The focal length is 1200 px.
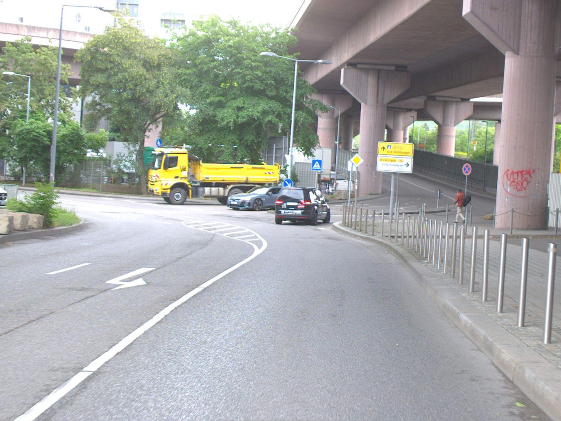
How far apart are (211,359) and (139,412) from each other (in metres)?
2.63

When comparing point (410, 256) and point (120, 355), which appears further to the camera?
point (410, 256)

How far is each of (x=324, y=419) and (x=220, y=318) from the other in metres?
6.18

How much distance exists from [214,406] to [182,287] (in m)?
10.1

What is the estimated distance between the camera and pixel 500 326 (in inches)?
490

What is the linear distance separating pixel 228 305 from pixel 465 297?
10.3 ft

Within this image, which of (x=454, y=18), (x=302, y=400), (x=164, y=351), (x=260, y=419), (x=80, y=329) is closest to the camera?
(x=260, y=419)

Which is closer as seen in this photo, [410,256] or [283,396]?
[283,396]

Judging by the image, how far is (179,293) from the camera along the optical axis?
17.1 m

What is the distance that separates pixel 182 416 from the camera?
26.0 feet

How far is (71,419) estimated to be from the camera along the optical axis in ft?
25.3

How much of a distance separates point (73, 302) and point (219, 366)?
5.62m

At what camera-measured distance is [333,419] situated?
7937 millimetres

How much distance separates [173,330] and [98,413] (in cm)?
494

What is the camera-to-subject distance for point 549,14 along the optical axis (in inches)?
1827

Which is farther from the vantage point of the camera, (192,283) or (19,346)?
(192,283)

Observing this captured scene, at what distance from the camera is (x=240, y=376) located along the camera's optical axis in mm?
9660

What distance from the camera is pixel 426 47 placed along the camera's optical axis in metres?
78.3

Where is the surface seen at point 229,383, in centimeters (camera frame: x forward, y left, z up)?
(927, 39, -133)

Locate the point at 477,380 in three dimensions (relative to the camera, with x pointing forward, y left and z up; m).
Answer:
(9.82, -1.61, -1.38)

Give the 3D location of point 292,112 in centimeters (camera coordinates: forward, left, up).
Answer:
(7997, -84, 647)

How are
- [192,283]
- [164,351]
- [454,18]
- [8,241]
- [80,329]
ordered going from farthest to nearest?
1. [454,18]
2. [8,241]
3. [192,283]
4. [80,329]
5. [164,351]

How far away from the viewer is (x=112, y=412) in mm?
8028
